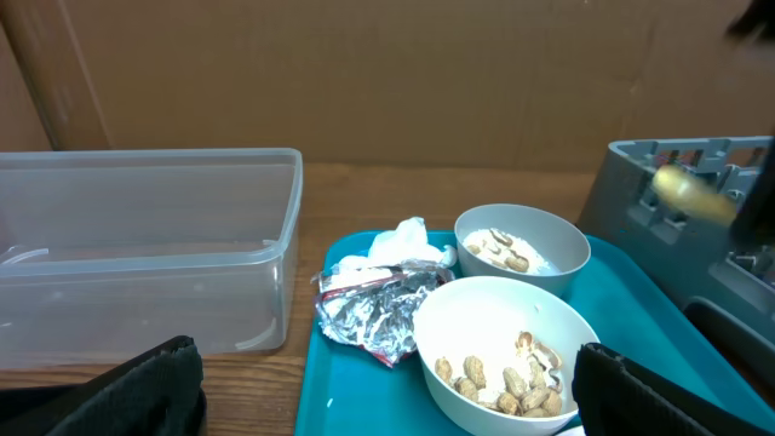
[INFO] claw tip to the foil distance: 21.2 cm
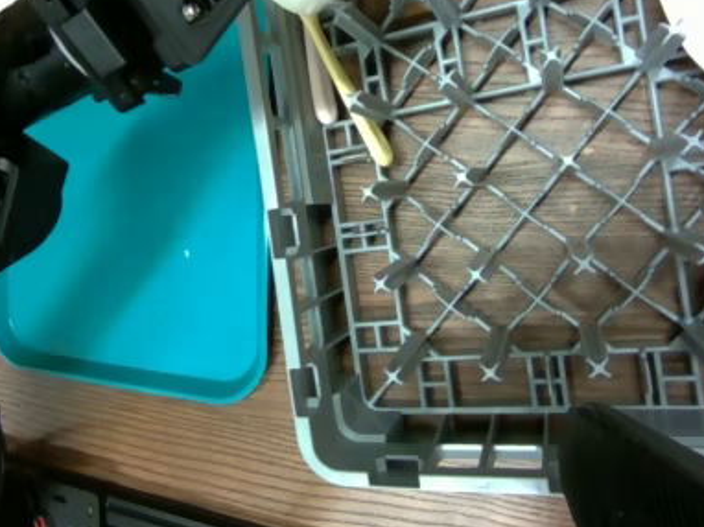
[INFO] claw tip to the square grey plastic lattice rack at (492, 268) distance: 32.8 cm
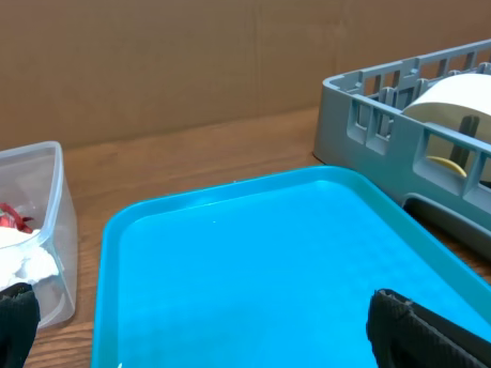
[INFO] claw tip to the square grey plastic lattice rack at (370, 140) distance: 35.2 cm
